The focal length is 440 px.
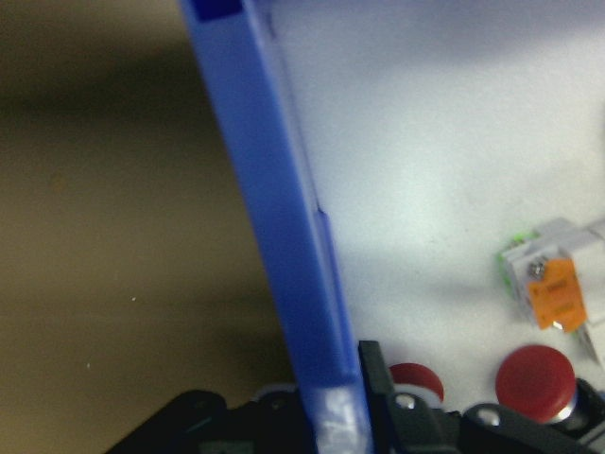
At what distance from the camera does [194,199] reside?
0.594 feet

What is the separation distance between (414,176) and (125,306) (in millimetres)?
138

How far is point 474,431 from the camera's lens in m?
0.099

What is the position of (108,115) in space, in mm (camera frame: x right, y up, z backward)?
(-78, 44, -173)

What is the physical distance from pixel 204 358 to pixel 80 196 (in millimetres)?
88

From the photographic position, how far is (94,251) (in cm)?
18.6

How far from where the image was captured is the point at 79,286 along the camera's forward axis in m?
0.189

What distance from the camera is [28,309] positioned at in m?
0.189

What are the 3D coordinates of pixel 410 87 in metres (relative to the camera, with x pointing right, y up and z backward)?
(0.042, 0.057, -0.178)

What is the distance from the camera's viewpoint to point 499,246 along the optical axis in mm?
195

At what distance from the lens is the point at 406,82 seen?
0.177 m

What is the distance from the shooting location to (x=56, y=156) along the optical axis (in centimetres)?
17.5

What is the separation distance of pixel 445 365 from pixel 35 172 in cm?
19.9

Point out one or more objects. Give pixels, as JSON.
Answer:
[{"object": "red button", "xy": [537, 377]}]

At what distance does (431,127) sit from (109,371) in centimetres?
17.8
